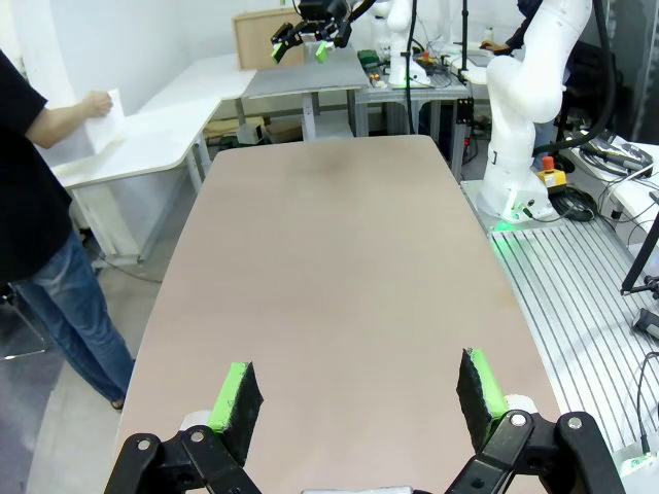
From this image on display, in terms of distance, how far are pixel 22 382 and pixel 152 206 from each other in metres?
1.438

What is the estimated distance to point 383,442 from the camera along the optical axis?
0.408 metres

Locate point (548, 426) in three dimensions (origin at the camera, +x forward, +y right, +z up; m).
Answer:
(0.086, 0.062, -0.049)

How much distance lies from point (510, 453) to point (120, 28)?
263.2 cm

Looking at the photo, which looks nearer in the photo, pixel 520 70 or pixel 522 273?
pixel 520 70

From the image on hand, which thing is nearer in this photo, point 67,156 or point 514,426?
point 514,426

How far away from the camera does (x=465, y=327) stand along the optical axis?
52.3 centimetres

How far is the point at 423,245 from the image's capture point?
66.5 centimetres

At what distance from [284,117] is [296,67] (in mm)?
1060

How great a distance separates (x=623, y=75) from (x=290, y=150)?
361.3 centimetres

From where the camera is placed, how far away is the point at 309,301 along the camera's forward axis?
585 mm

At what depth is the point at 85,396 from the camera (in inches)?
56.17

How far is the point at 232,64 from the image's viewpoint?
242.0 centimetres

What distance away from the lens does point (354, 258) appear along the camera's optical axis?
650 mm

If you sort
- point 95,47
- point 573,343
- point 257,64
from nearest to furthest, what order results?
point 573,343 → point 95,47 → point 257,64

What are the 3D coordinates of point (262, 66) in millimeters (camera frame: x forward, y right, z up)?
(2124, -443, 1191)

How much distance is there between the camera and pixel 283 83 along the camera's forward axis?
1.797 m
